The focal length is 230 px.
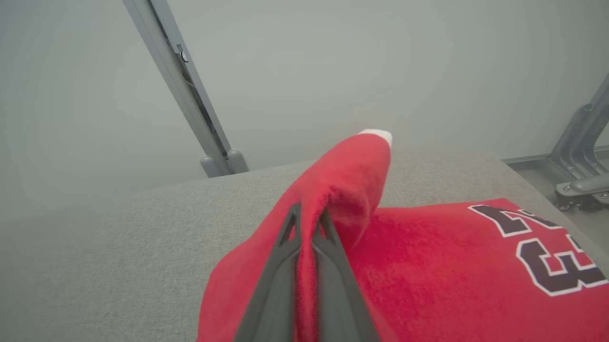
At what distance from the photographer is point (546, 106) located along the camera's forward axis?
0.544 m

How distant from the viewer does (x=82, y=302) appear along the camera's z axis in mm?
240

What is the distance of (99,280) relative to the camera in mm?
260

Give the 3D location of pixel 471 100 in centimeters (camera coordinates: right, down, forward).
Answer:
(38.2, -20.5, 52.5)

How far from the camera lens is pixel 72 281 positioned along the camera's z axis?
26.6 cm

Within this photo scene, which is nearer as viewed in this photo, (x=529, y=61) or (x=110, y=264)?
(x=110, y=264)

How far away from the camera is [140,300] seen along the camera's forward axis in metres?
0.232

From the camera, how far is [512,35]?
1.416ft

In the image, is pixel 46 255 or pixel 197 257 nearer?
pixel 197 257

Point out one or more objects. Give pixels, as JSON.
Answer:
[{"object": "red garment", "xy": [354, 166]}]

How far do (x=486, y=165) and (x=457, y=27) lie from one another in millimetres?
289

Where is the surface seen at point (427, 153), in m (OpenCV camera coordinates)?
(0.174, -0.053, 0.329)

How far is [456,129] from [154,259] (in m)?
0.668

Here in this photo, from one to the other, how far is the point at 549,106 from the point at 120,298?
0.904 meters

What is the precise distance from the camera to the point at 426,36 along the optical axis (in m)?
0.430

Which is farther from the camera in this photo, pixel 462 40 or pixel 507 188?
pixel 462 40

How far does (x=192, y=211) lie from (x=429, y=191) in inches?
12.37

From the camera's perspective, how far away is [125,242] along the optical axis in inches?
12.03
